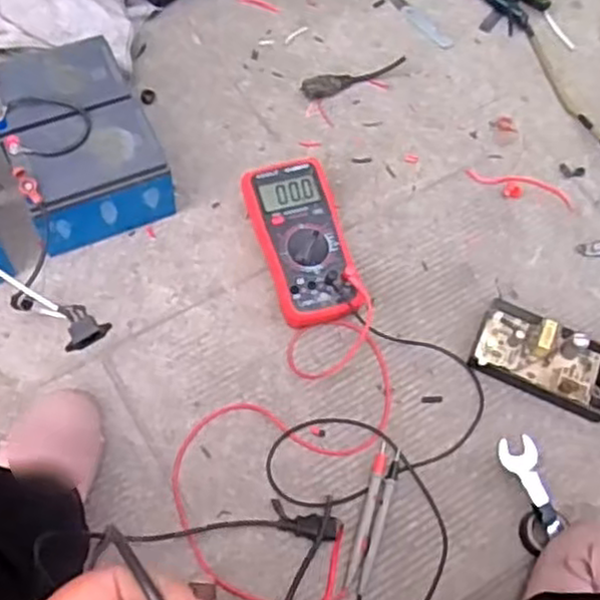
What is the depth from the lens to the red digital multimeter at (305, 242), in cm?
81.3
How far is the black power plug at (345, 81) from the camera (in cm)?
94.0
